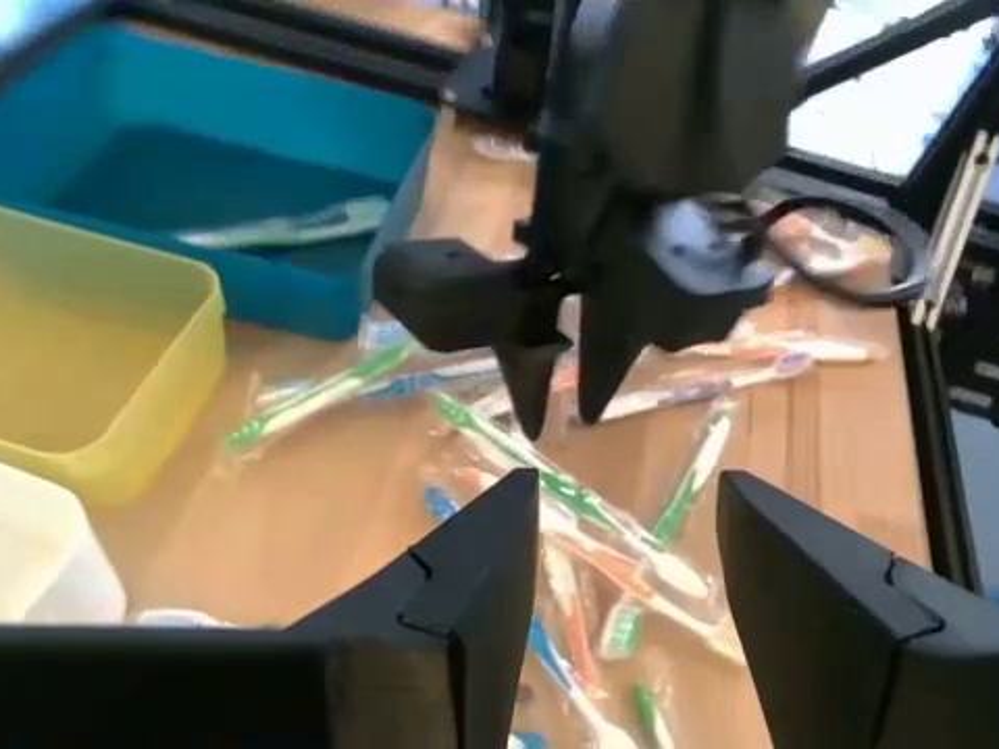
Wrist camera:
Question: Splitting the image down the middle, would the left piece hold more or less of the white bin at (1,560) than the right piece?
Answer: more

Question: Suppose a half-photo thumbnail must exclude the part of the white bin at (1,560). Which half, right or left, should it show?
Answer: right

